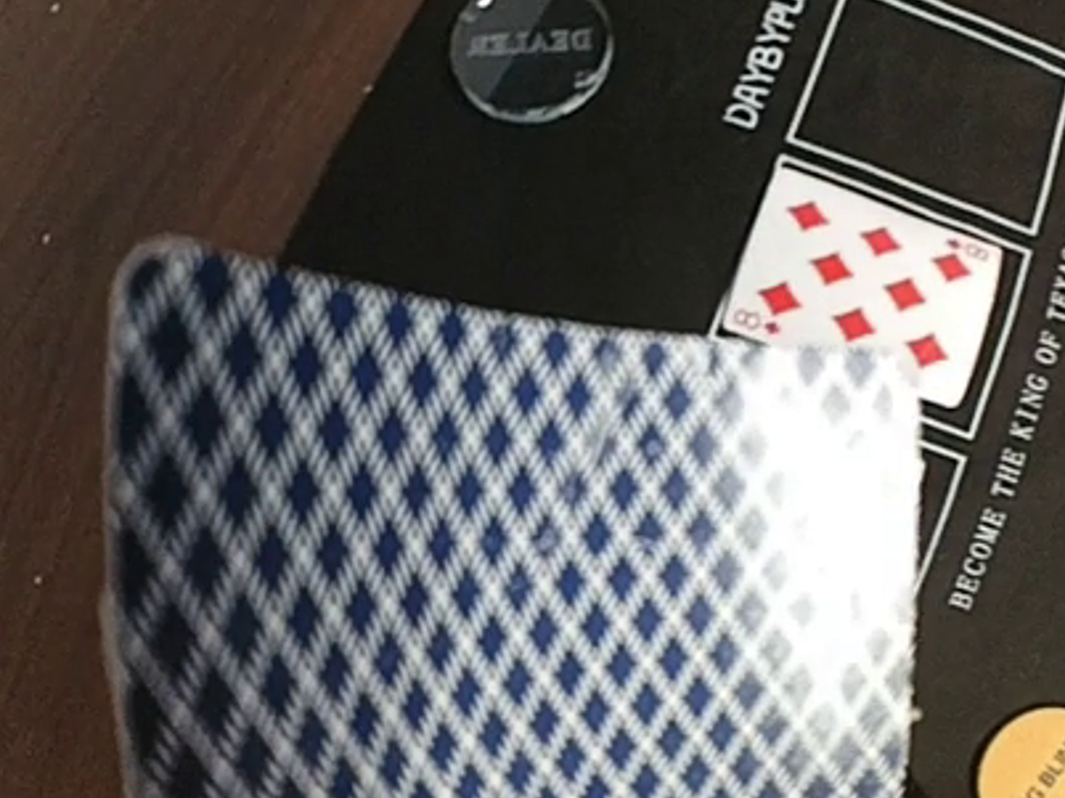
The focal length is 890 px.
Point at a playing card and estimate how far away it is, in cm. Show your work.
Location: (835, 269)
Edge pixels: (749, 245), (986, 330)
Size in pixels = √((986 - 749)² + (330 - 245)²) = 252 px
True size ≈ 8.7 cm
Depth = focal length × true size / size in pixels = 890 × 8.7 / 252 = 30.7 cm
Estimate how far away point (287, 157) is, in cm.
32.2
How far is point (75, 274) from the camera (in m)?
0.318
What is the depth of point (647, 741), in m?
0.058
